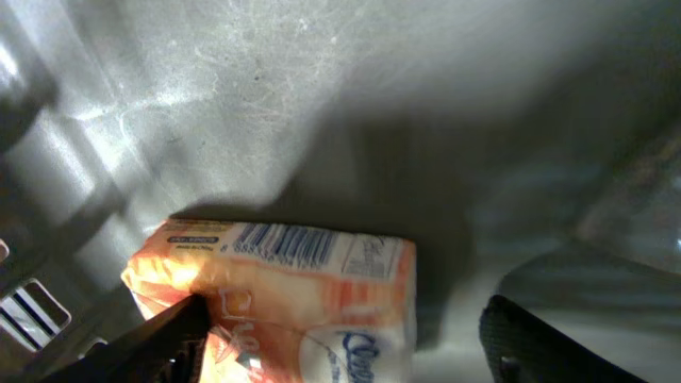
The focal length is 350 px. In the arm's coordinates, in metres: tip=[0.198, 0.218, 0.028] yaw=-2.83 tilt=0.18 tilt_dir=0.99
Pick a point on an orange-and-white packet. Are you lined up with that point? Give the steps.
Orange-and-white packet: at (305, 287)
Spot straight below the gripper: (339, 314)
Offset right in the image ≈ -0.007 m
Offset up in the image ≈ 0.018 m
Image right, in the arm's axes = (cos(yaw), sin(yaw)) = (cos(-2.83), sin(-2.83)) = (-0.952, -0.307)
Image up, in the arm's axes = (-sin(yaw), cos(yaw)) = (0.307, -0.952)
Move = offset right * image right + offset up * image up = -0.007 * (-0.952, -0.307) + 0.018 * (0.307, -0.952) = (0.012, -0.015) m
Goal = tip + move = (0.198, 0.218) + (0.012, -0.015) = (0.210, 0.203) m
Distance to move = sqrt(0.012^2 + (-0.015)^2) = 0.019 m
Lined up (within 0.02 m)? 0.019 < 0.02, so yes
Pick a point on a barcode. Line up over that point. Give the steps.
Barcode: at (294, 246)
Spot straight below the gripper: (339, 314)
Offset right in the image ≈ -0.012 m
Offset up in the image ≈ 0.021 m
Image right, in the arm's axes = (cos(yaw), sin(yaw)) = (cos(-2.83), sin(-2.83)) = (-0.952, -0.307)
Image up, in the arm's axes = (-sin(yaw), cos(yaw)) = (0.307, -0.952)
Move = offset right * image right + offset up * image up = -0.012 * (-0.952, -0.307) + 0.021 * (0.307, -0.952) = (0.018, -0.016) m
Goal = tip + move = (0.198, 0.218) + (0.018, -0.016) = (0.216, 0.202) m
Distance to move = sqrt(0.018^2 + (-0.016)^2) = 0.024 m
Lined up already (within 0.02 m)? 0.024 >= 0.02, so no
